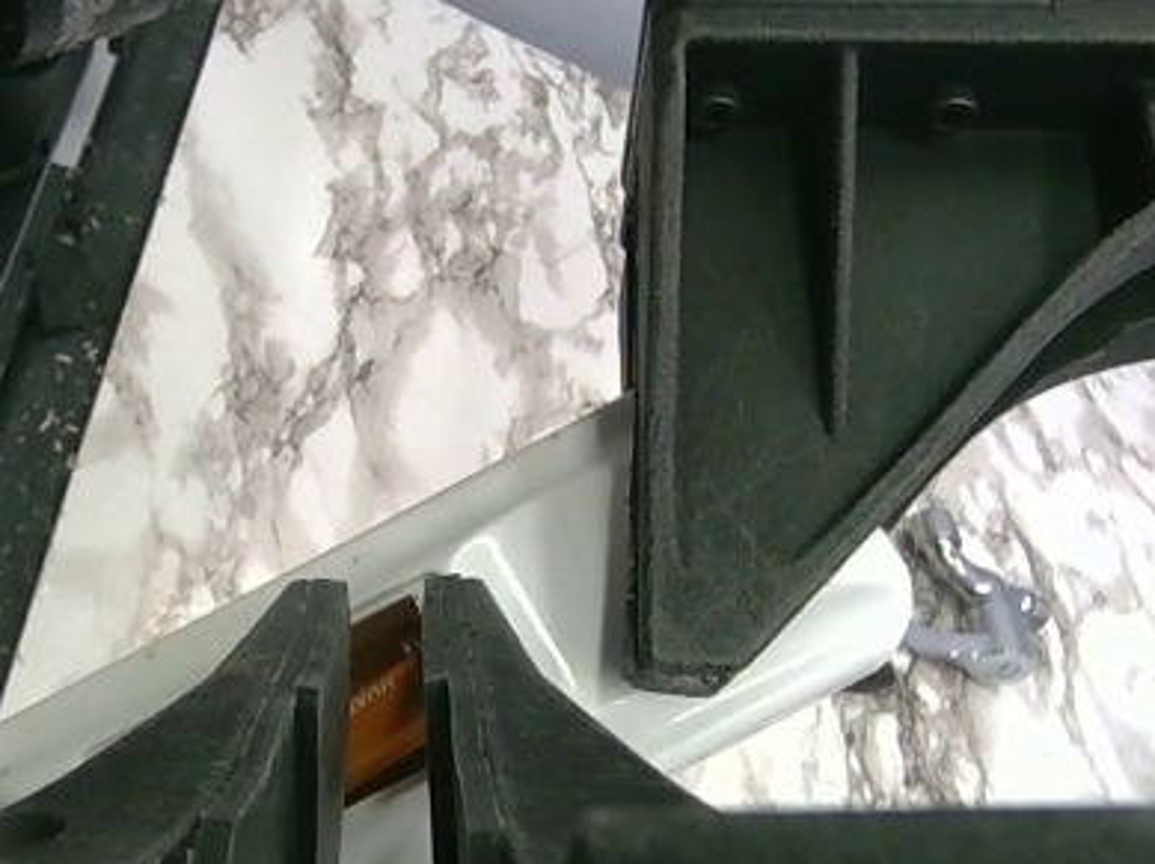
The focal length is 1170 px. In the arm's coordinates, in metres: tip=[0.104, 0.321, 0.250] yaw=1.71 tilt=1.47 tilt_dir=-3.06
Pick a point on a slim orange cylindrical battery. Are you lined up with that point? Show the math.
Slim orange cylindrical battery: pixel (384, 717)
Spot straight below the gripper: (371, 622)
Error right in the picture ≈ 0.002 m
Error up in the picture ≈ -0.011 m
Picture right, in the arm's axes = (cos(yaw), sin(yaw)) = (cos(1.71), sin(1.71)) = (-0.139, 0.990)
Picture up, in the arm's axes = (-sin(yaw), cos(yaw)) = (-0.990, -0.139)
Move = error right × picture right + error up × picture up = 0.002 × (-0.139, 0.990) + (-0.011) × (-0.990, -0.139) = (0.011, 0.004) m
New position = tip + move = (0.104, 0.321) + (0.011, 0.004) = (0.115, 0.325) m
Distance to move = √(0.011² + 0.004²) = 0.012 m
Lined up (within 0.02 m)? 0.012 < 0.02, so yes
